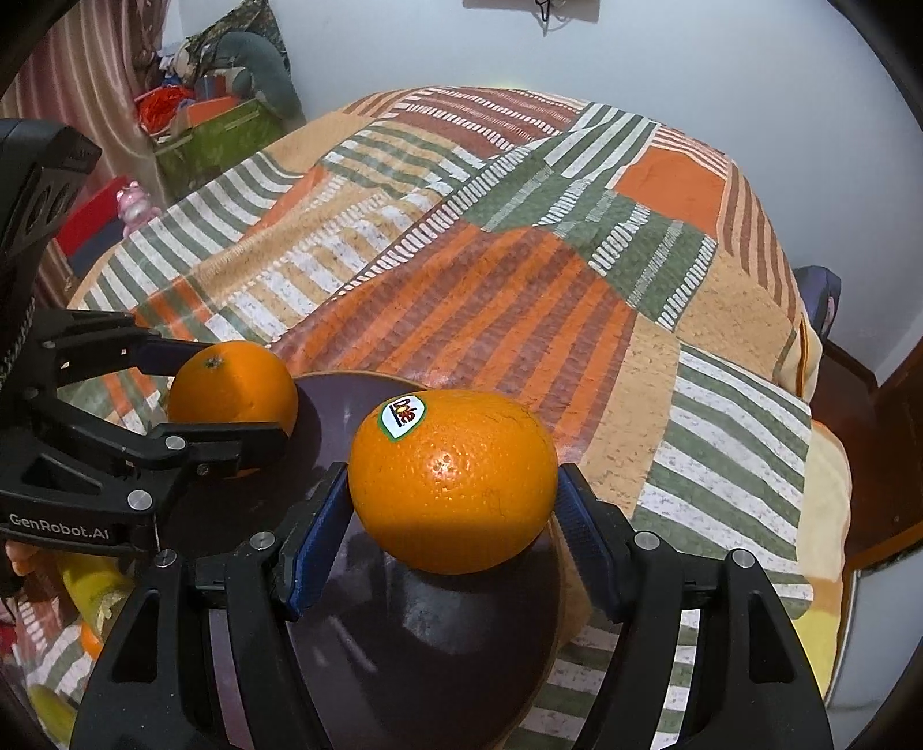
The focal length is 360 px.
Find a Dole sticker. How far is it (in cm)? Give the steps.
Location: (403, 417)
Edge pixels: (384, 431), (418, 397)
Span in the image = √((418 - 384)² + (431 - 397)²) = 48 px
Actual span ≈ 1.3 cm
Distance from the camera = focal length × actual span / span in the image = 360 × 1.3 / 48 = 9.8 cm
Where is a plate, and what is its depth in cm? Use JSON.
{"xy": [427, 635], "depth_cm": 11.0}
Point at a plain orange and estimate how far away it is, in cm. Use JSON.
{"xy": [232, 391], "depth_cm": 11.8}
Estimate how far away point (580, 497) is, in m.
0.090
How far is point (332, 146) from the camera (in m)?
0.323
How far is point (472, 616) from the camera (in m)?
0.111
